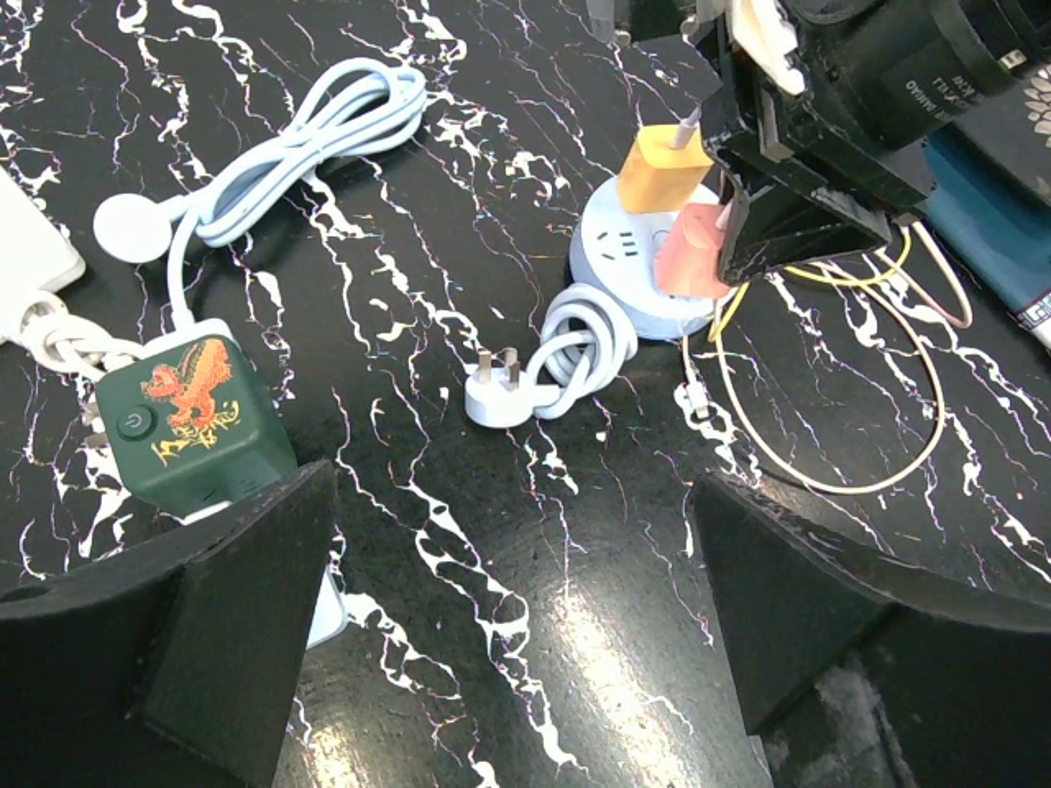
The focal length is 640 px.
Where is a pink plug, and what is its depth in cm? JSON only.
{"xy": [687, 258], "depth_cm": 31.3}
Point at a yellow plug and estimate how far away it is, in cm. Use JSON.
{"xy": [659, 179], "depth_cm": 34.5}
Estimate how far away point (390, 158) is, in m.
0.42
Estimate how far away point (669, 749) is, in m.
0.30
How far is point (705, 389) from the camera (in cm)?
37.4
